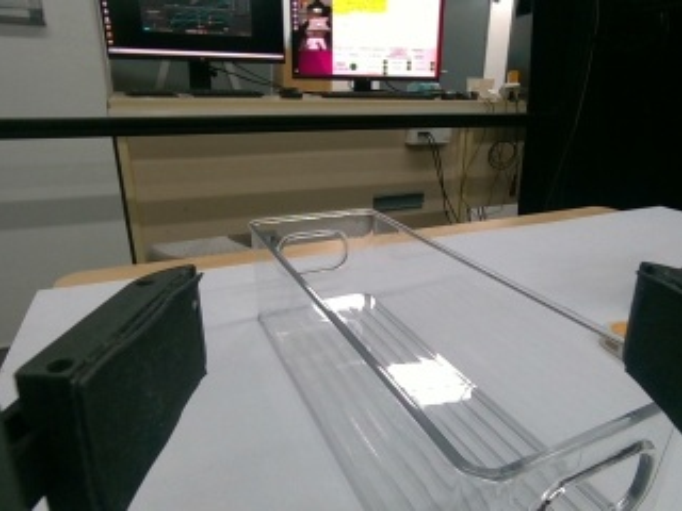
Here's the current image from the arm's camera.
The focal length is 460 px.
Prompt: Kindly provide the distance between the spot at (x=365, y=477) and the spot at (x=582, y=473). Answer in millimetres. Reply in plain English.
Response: approx 93 mm

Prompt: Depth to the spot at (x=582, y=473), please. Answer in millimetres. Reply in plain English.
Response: The depth is 127 mm.

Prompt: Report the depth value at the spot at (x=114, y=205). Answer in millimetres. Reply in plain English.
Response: Looks like 1330 mm.

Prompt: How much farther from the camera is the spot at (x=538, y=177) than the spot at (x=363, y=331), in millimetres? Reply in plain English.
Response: Close to 1237 mm.

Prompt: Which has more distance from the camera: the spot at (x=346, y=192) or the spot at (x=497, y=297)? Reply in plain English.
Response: I think the spot at (x=346, y=192).

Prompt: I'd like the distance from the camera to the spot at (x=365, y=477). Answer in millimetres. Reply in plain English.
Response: Roughly 192 mm.

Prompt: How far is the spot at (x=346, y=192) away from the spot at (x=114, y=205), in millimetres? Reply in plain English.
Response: The distance is about 729 mm.

